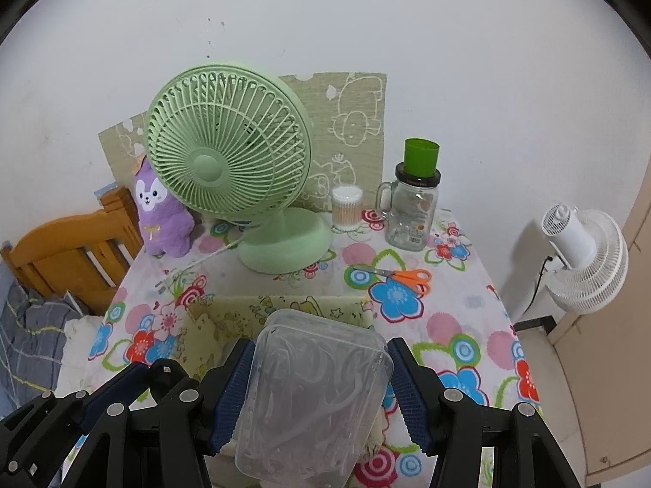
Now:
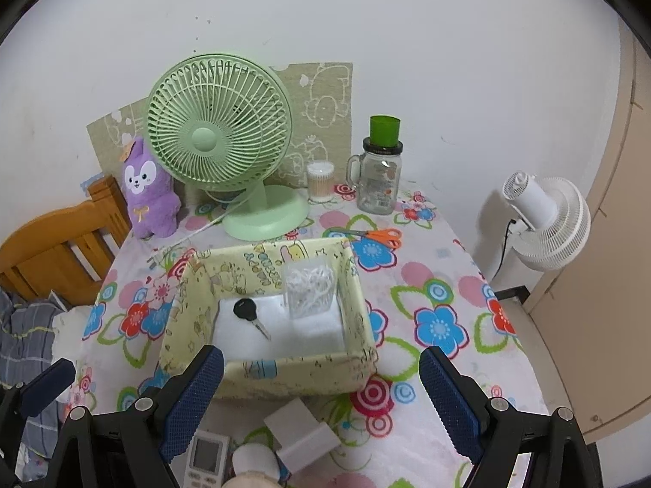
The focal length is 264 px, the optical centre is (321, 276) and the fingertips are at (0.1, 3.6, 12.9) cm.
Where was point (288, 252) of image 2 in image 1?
[299, 309]
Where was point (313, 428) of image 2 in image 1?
out of view
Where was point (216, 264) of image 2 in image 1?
[220, 312]
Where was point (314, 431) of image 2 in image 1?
out of view
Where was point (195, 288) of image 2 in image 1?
[196, 337]
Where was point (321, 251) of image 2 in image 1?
[337, 310]
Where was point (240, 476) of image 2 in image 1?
out of view
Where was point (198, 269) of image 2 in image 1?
[200, 316]
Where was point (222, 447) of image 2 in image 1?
out of view
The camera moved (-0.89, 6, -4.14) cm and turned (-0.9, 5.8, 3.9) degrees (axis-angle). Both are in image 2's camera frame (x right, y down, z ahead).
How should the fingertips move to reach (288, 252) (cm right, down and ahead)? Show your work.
Same point in image 1: (299, 309)
Lens distortion: small
With the camera's turn undone = (299, 309) rotated by (0.9, -5.8, -3.9) degrees = (274, 308)
Shift in y = 308 − 252 = 56 px
Pixels from centre = 308 − 276 = 32 px
Depth = (focal length × move down − pixels from centre × move ahead) ÷ shift = (264 × 6 − 32 × (-4.14)) ÷ 56 = (1584 − (-132.48)) ÷ 56 = 1716.48 ÷ 56 = 30.7 cm
Right of the camera = (x − centre x) × depth ÷ focal length = (288 − 321) × 30.7 ÷ 264 = -3.8 cm
Down from the camera = (y − centre y) × depth ÷ focal length = (252 − 276) × 30.7 ÷ 264 = -2.8 cm
From the fingertips = (right, down, depth) − fingertips = (-3.8, -2.8, 30.7) − (0.1, 3.6, 12.9) = (-3.9, -6.4, 17.8) cm
Is that point where the fingertips would close? no
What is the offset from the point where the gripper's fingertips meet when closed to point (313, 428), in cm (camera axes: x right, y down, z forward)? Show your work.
Same point in image 1: out of view, so can't triangulate
Depth by eye ≈ 23.2 cm
Right of the camera ≈ -0.8 cm
Down from the camera ≈ 15.1 cm
From the fingertips = (right, down, depth) − fingertips = (-0.8, 15.1, 23.2) − (0.1, 3.6, 12.9) = (-0.9, 11.5, 10.3) cm
Is that point where the fingertips would close? no
